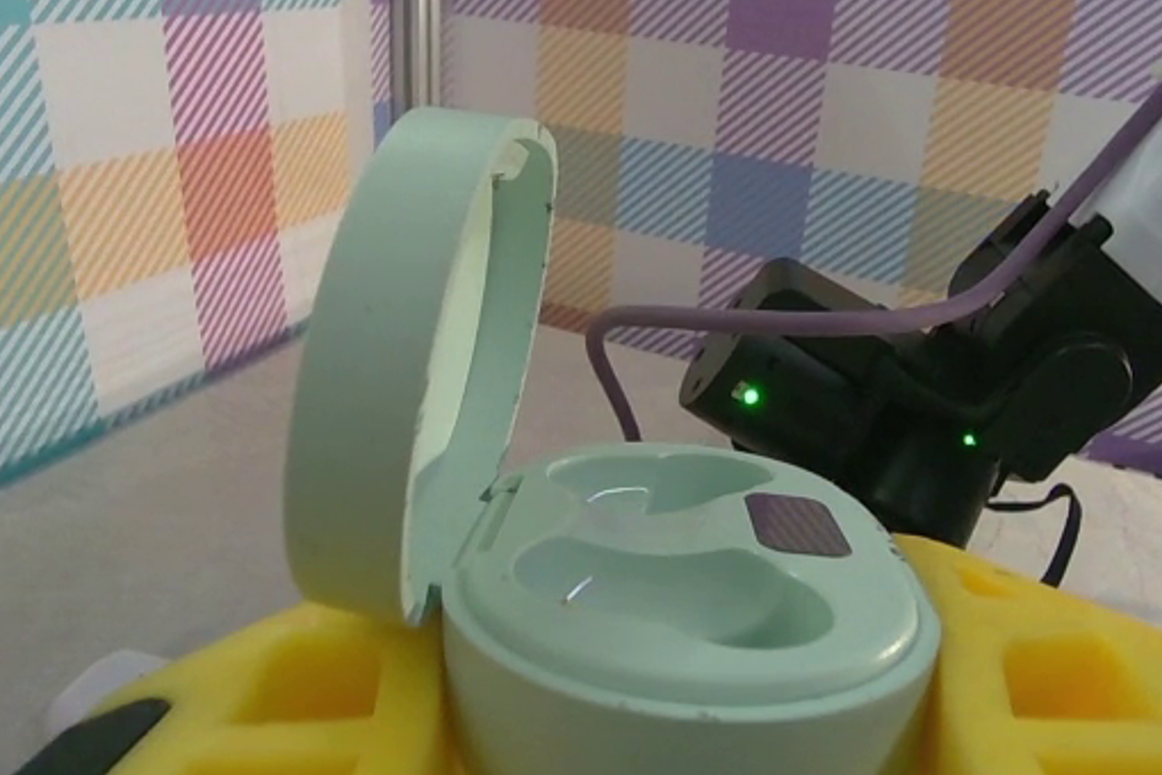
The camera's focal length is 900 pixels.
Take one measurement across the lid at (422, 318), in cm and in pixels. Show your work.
Physical size ≈ 3.7 cm
Edges: (361, 608), (467, 113)
Apparent size = sqrt((467 - 361)^2 + (608 - 113)^2) = 506 px
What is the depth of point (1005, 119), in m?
0.690
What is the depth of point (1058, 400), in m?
0.301
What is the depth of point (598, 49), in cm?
79.2
